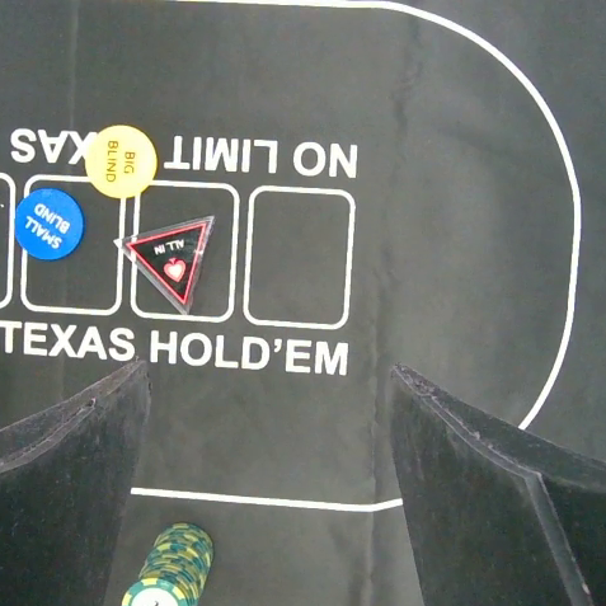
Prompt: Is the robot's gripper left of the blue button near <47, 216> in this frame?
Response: no

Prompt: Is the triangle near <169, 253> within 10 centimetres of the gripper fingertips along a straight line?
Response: no

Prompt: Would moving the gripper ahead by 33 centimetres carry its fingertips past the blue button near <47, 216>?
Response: yes

